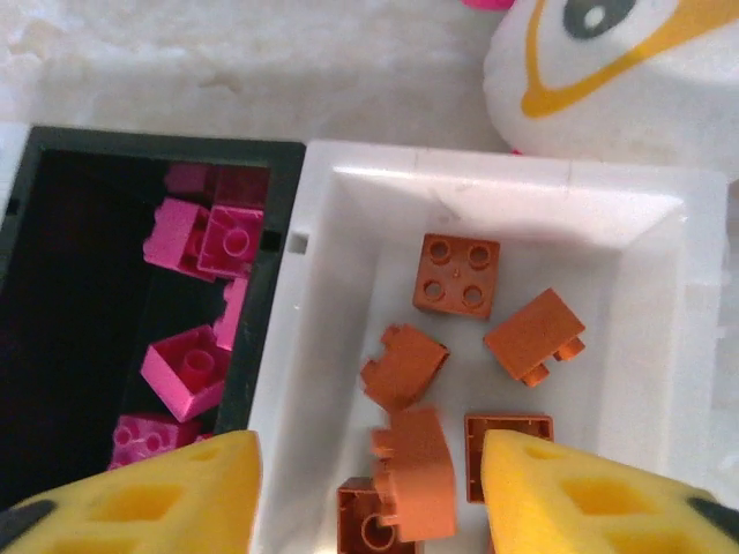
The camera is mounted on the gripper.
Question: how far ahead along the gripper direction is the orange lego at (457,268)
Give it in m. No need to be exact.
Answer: 0.10 meters

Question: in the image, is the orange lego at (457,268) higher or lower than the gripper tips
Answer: higher

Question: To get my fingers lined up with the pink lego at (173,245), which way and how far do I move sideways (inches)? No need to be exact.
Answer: left 4 inches

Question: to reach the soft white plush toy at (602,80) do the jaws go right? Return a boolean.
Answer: true

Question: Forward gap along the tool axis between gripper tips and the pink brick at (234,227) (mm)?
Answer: 135 millimeters

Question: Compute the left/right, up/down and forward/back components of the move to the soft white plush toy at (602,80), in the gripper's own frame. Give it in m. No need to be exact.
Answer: right 0.07 meters, up 0.07 meters, forward 0.08 meters

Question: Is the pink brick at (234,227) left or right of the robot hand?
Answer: left

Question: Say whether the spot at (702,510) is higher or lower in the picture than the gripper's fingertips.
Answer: lower

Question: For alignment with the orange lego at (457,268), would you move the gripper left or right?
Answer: right

